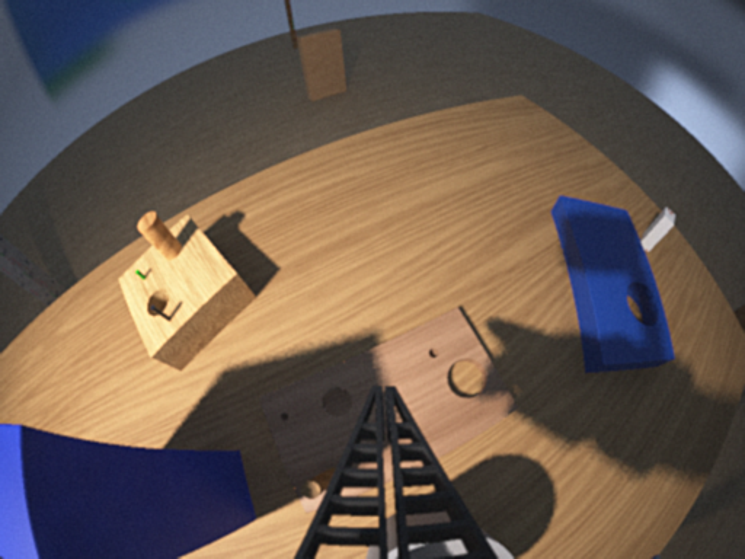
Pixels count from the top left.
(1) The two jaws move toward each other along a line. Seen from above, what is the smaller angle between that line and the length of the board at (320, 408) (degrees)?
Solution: 25
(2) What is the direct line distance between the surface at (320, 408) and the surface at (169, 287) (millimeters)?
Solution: 161
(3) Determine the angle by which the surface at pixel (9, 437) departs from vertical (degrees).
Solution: 90
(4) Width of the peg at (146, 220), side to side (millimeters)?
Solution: 20
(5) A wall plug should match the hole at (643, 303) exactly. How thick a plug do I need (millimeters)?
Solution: 48
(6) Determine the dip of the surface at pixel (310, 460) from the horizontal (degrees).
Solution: 0
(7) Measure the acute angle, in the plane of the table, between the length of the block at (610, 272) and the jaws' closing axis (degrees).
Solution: 83
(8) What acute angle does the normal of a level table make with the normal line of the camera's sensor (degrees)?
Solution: 30
